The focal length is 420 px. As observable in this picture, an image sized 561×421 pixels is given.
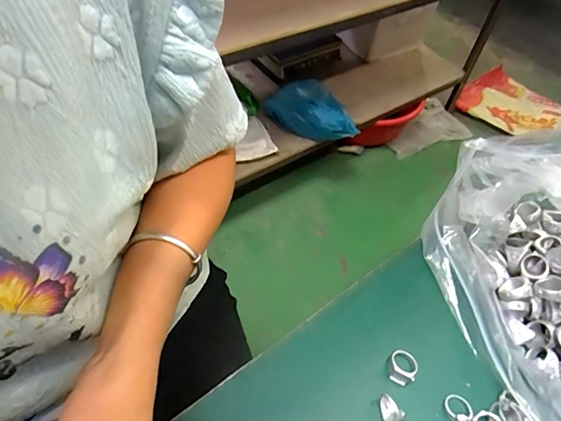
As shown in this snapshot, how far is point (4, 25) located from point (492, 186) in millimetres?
345

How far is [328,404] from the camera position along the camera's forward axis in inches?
12.58

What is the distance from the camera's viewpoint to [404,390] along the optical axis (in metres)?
0.33

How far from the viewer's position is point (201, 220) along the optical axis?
1.143 feet

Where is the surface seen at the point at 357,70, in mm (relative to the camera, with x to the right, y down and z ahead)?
(283, -517, 1550)

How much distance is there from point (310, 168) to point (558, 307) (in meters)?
1.14

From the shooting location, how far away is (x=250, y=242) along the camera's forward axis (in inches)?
48.48

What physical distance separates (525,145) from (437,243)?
0.13 metres

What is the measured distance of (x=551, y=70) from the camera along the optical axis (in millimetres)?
1764

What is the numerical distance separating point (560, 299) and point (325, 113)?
93.2cm

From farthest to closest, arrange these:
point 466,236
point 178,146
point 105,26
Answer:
point 466,236, point 178,146, point 105,26

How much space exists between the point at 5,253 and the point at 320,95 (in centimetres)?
115.2

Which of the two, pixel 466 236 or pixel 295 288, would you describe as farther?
pixel 295 288

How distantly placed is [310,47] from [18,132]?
142.2 centimetres

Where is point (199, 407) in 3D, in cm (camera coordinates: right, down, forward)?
(-5.8, 14.2, 30.2)

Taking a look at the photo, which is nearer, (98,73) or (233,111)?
(98,73)

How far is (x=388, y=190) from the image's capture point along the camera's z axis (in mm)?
1426

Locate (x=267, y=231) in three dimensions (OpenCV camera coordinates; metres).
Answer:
(-0.040, 0.064, 1.275)

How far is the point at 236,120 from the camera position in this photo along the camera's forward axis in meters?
0.35

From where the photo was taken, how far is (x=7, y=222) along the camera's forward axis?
18.4cm

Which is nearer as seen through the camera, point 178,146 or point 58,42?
point 58,42

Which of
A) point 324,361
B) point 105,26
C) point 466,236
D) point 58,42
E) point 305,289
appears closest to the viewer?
point 58,42

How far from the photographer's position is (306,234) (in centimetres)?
130.2
